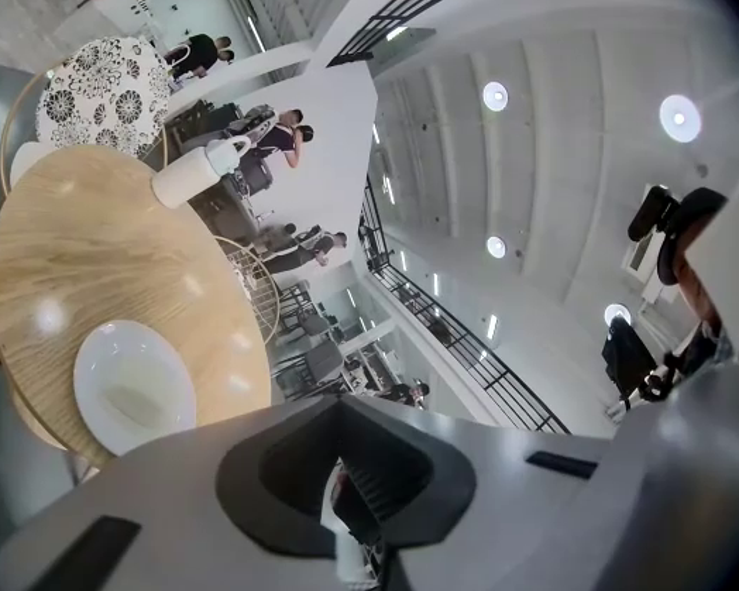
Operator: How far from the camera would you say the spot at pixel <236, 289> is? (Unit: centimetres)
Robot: 50 centimeters
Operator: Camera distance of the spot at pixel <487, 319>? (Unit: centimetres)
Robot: 523 centimeters
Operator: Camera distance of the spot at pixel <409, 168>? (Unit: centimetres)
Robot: 582 centimeters
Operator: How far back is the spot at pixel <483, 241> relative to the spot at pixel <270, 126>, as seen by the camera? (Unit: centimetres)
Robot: 396 centimeters
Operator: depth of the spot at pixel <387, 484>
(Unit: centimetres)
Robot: 7 centimeters
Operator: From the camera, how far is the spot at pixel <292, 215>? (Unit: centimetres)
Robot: 345 centimeters
